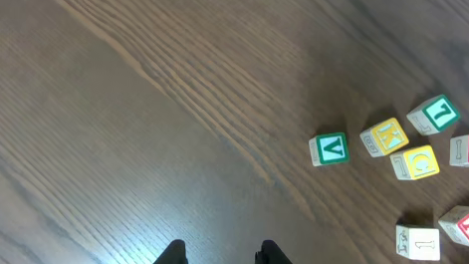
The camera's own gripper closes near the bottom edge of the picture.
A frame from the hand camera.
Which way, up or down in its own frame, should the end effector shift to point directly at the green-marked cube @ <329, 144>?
down
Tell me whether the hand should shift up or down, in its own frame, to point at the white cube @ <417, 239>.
down
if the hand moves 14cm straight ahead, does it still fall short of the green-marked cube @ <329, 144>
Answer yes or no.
Yes
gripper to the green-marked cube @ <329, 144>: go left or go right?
right
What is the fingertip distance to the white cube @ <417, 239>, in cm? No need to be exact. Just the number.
30
